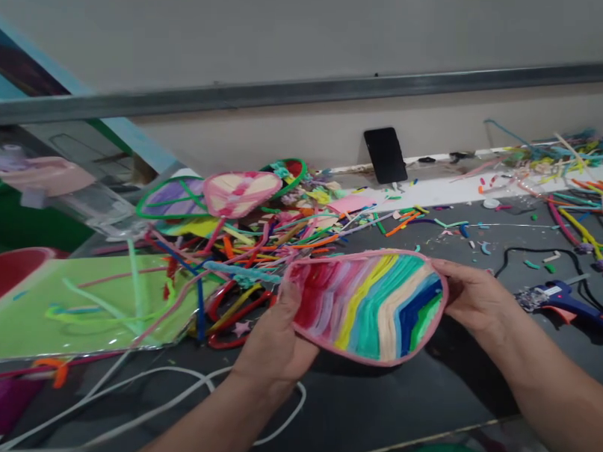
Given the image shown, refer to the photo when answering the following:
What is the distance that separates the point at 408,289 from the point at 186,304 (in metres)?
0.349

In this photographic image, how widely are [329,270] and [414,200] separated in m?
0.359

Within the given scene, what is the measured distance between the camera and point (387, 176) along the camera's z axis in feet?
1.842

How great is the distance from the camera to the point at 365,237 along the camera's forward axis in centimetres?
45.8

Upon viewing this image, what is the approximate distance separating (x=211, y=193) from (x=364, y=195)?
1.033 ft

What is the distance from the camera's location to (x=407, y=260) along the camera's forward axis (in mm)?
249

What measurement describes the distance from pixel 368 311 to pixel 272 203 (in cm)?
42.9

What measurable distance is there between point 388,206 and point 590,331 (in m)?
0.440

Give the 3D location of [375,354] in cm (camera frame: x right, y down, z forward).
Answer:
(7.6, 19.0, 24.2)

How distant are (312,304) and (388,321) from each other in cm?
9.2

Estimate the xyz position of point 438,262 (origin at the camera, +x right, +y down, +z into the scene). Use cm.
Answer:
(14.8, 5.4, 23.2)

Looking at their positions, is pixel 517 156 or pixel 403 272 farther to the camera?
pixel 517 156

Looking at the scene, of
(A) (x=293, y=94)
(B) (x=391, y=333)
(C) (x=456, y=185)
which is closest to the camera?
(B) (x=391, y=333)

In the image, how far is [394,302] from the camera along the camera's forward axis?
0.254 metres

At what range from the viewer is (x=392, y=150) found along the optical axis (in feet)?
1.813

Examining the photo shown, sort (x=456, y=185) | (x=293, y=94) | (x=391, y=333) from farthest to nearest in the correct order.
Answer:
1. (x=456, y=185)
2. (x=293, y=94)
3. (x=391, y=333)

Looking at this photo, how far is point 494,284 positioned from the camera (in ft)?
0.624

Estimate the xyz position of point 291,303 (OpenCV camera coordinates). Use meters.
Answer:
(-0.009, 0.101, 0.247)

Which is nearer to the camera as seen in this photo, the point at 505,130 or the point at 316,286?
the point at 316,286

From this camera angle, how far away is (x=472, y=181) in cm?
51.6

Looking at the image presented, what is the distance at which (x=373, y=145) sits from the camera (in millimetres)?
564

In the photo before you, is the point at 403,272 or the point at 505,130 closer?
the point at 403,272

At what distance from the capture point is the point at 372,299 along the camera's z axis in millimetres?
259
